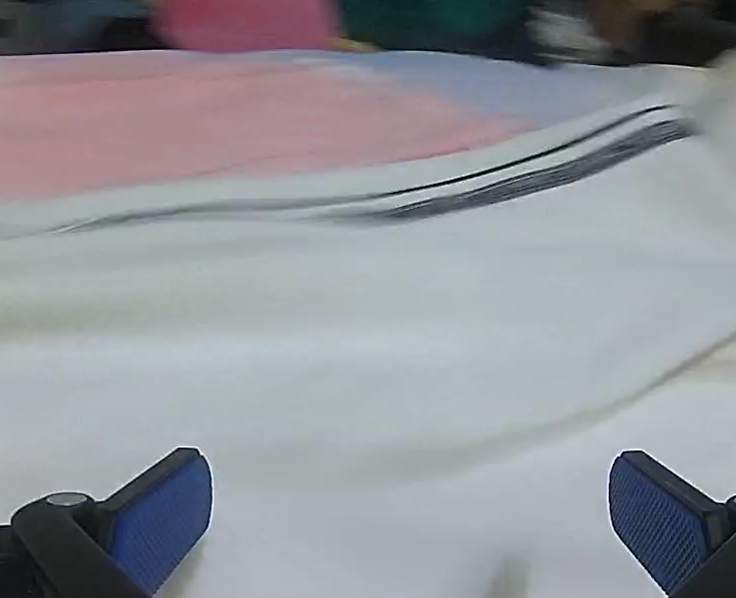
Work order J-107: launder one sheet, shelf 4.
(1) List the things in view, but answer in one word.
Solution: Fabric
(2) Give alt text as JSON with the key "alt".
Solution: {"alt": "Blurry view of a mostly white cloth with pink and pale blue areas and dark stripes, with two blue-padded gripper fingers at the bottom."}
(3) Is the gap between the camera and the pastel bed cover @ <25, 113> smaller than 0.72 metres?
Solution: Yes.
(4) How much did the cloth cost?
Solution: I can't tell the cloth's price from the photo.
(5) nearer the camera? the spot at pixel <141, 81> or the spot at pixel <703, 101>
Solution: The spot at pixel <141, 81>.
(6) If I'm looking through this camera, how far away is the spot at pixel <486, 2>? No need to be exact.
Solution: 1.18 metres.
(7) How far away does the spot at pixel <669, 51> sit from the point where this was shot? No need to be exact.
Solution: 1.18 metres.
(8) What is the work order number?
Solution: The work order number is J-107.
